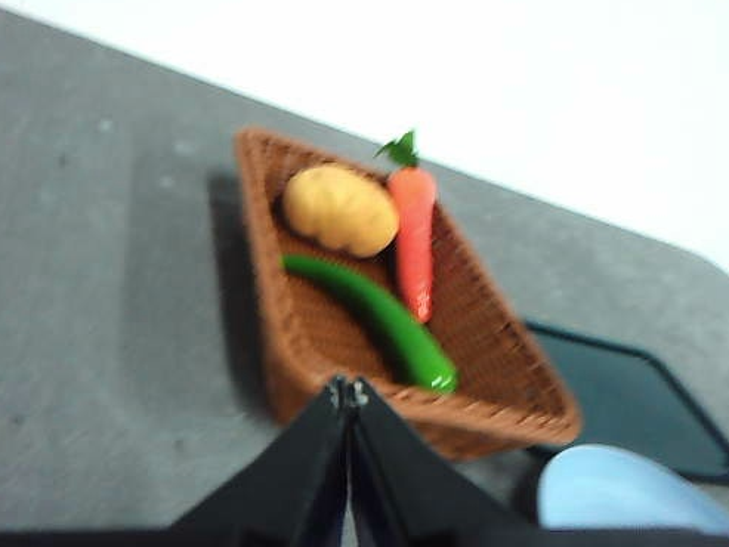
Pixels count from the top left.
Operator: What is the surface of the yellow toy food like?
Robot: It is bumpy, with rounded lumps.
Operator: Checking: how far is the spot seen at (374, 317) from my camera right now?
Robot: Roughly 44.0 centimetres from the viewpoint.
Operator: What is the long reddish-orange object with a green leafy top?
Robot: a toy carrot
Operator: depth of the point at (17, 59)
Robot: Maybe 56.9 centimetres.
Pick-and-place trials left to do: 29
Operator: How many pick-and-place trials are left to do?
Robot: 29 trials
Operator: Looking at this photo, what's the depth of the point at (85, 36)?
Robot: It's roughly 68.5 centimetres from the lens.
Operator: How much extra depth does the yellow-orange fruit seen at (340, 209) have over the point at (468, 463)?
Robot: Something like 8.0 centimetres.
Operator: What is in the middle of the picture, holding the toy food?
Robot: a brown basket
